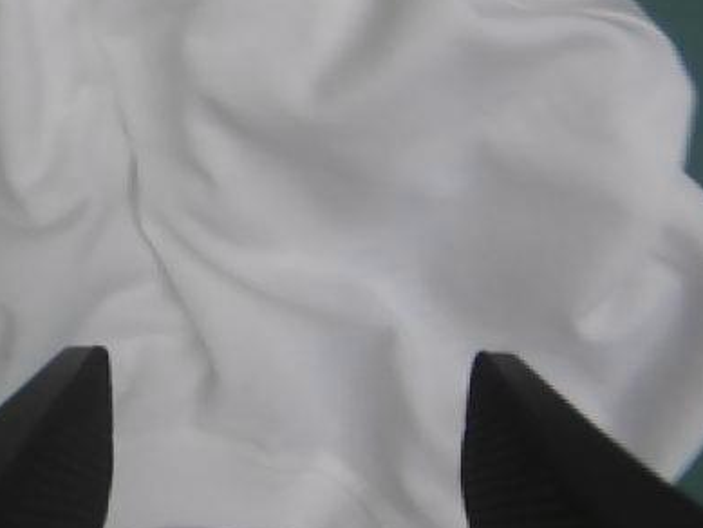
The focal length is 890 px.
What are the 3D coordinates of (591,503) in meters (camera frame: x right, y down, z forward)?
(0.022, 0.022, 0.087)

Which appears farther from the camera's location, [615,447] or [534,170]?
[534,170]

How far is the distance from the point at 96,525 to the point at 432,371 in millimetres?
136

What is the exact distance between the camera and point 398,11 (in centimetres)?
21.3

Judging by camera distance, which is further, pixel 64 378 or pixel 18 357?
pixel 18 357

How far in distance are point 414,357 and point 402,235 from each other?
33mm

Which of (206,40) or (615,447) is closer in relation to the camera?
(615,447)

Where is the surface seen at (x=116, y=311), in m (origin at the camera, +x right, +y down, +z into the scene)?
(-0.060, 0.012, 0.225)

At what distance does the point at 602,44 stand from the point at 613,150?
0.027 m

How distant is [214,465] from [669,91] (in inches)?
5.91

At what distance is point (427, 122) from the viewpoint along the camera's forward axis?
226 mm

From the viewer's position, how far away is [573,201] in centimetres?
23.0

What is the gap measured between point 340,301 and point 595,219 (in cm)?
6.7

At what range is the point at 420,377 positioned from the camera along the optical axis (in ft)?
0.793

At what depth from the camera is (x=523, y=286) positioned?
235mm

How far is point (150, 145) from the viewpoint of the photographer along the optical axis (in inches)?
8.43

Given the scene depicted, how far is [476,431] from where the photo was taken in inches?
4.66

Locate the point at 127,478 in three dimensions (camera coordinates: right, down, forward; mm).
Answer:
(-58, 55, 233)

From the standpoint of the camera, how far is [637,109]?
0.225 meters

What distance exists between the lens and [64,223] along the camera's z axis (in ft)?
0.700

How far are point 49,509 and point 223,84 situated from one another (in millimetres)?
124
